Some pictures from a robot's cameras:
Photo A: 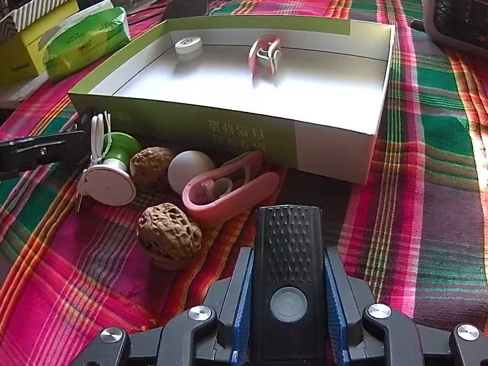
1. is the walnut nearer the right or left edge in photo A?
left
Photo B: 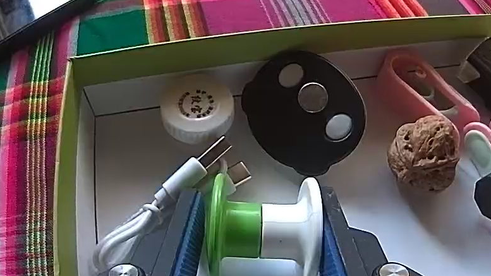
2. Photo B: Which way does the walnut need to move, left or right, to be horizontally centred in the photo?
left
